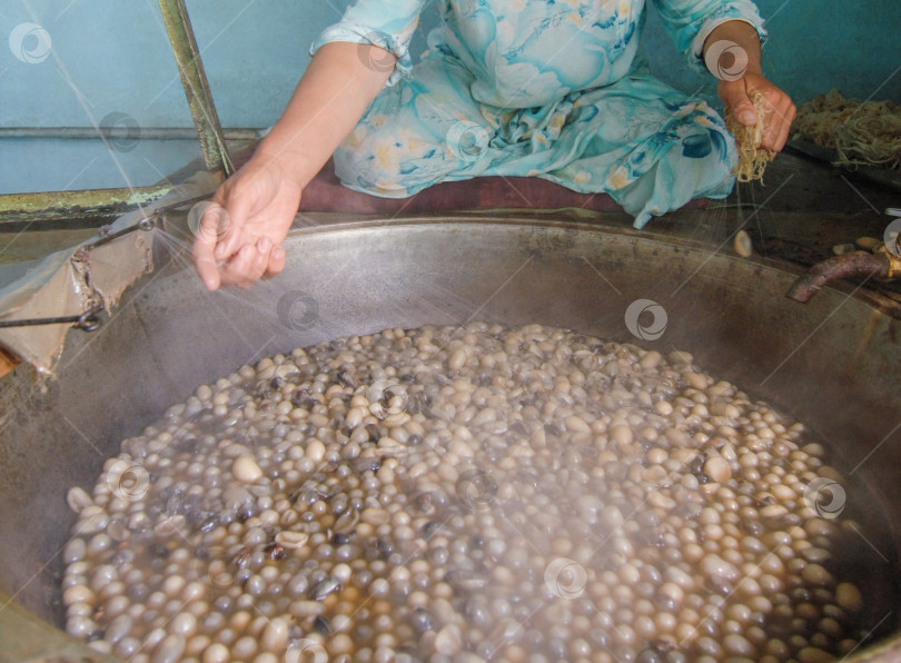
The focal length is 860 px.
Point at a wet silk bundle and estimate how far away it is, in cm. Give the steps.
Location: (750, 145)
Endpoints: (751, 180), (754, 95)
Size in pixels = sqrt((754 - 751)^2 + (180 - 95)^2) = 85 px
Real size ≈ 11.0 cm
Depth = focal length * real size / size in pixels = 860 * 11.0 / 85 = 111.3 cm
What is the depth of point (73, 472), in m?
1.02
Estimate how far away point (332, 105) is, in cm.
108.6
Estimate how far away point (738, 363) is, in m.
1.25
